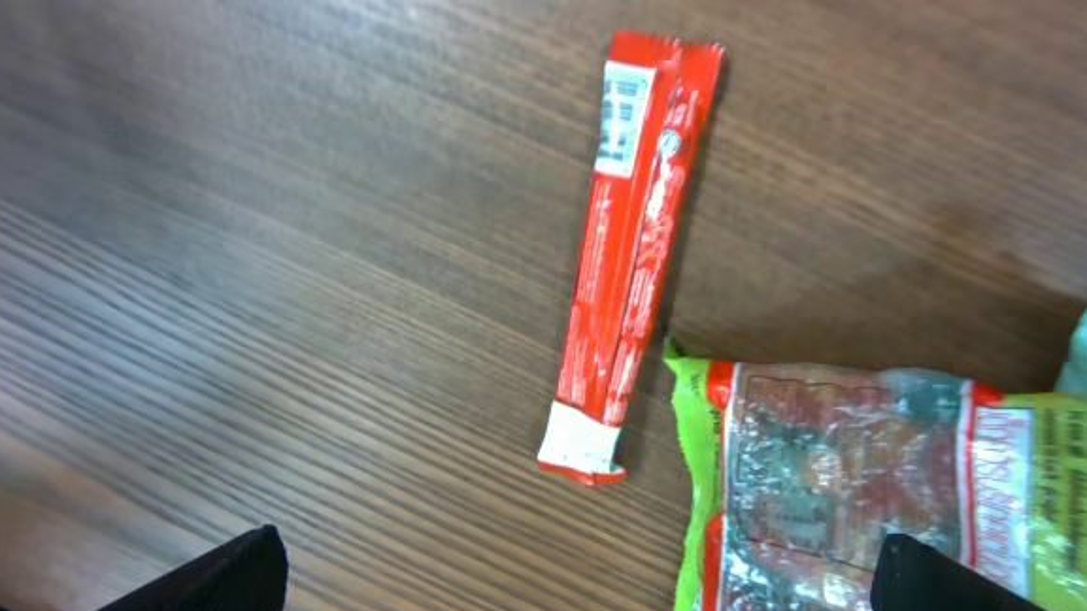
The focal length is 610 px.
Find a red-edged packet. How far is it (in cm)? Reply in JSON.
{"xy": [663, 68], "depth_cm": 18.6}
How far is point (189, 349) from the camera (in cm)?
25.3
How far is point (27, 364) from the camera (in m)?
0.273
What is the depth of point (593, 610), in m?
0.256
